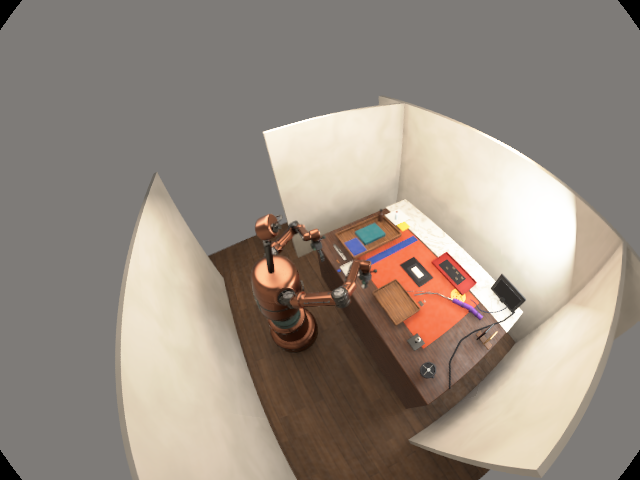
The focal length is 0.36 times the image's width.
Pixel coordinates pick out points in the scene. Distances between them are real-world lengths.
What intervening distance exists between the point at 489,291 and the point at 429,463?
177.4 cm

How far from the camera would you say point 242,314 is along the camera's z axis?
8.795 feet

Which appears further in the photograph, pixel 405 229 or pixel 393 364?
pixel 405 229

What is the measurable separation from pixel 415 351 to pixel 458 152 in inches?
75.75

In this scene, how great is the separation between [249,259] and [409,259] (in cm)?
225.8

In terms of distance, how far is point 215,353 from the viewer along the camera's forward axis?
5.264ft

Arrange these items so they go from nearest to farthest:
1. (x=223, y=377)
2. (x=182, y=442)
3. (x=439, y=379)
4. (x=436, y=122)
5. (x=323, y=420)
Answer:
(x=182, y=442) → (x=439, y=379) → (x=223, y=377) → (x=323, y=420) → (x=436, y=122)

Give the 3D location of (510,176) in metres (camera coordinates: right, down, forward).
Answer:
(1.676, -0.559, 1.488)

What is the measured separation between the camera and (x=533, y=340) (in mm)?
1344

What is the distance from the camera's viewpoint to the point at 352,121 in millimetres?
2219

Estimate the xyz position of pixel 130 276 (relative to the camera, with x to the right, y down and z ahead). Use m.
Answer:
(-1.010, 0.195, 0.928)

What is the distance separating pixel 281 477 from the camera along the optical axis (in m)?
1.14

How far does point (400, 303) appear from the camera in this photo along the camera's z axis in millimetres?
1782

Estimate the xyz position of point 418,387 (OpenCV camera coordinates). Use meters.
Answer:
(0.703, 1.053, 1.308)

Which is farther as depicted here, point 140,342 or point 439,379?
point 439,379

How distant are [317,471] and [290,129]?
328.1cm

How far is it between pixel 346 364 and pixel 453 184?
2252mm

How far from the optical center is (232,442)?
0.99 metres

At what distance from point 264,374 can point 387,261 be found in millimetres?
1751

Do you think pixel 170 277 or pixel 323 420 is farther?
pixel 323 420

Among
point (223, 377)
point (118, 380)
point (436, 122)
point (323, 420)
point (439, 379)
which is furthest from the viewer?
point (436, 122)

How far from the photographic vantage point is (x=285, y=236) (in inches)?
77.66

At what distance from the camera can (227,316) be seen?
246.0 centimetres
